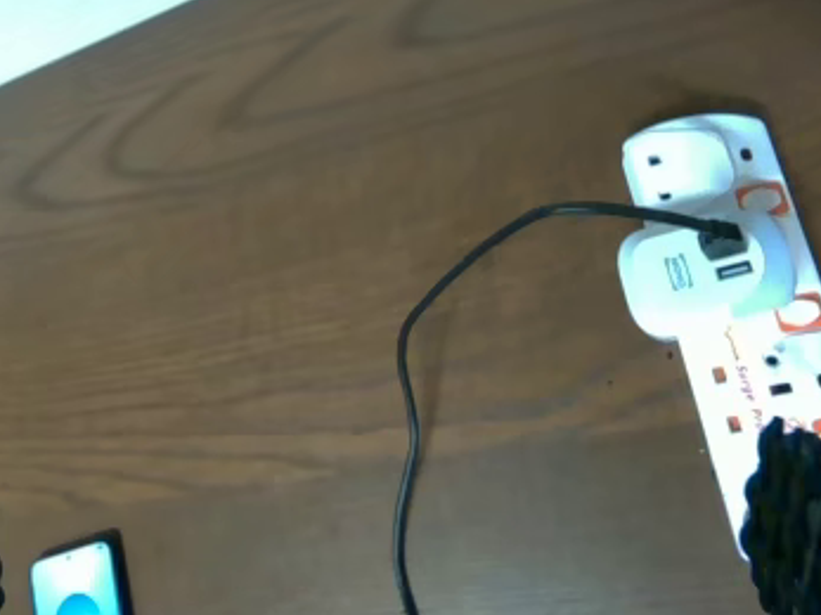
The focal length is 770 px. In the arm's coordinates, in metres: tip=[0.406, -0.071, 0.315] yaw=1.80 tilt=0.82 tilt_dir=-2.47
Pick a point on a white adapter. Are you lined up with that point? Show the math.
White adapter: pixel (680, 273)
Where the gripper would land, going straight down: (619, 498)
Offset right in the picture ≈ 0.039 m
Offset up in the picture ≈ 0.094 m
Picture right, in the arm's axes = (cos(yaw), sin(yaw)) = (cos(1.80), sin(1.80)) = (-0.227, 0.974)
Picture up, in the arm's axes = (-sin(yaw), cos(yaw)) = (-0.974, -0.227)
Move = offset right · picture right + offset up · picture up = 0.039 · (-0.227, 0.974) + 0.094 · (-0.974, -0.227) = (-0.100, 0.017) m
Goal = tip + move = (0.406, -0.071) + (-0.100, 0.017) = (0.306, -0.054) m
Distance to move = √((-0.100)² + 0.017²) = 0.101 m
Lined up (within 0.02 m)? 0.101 ≥ 0.02, so no
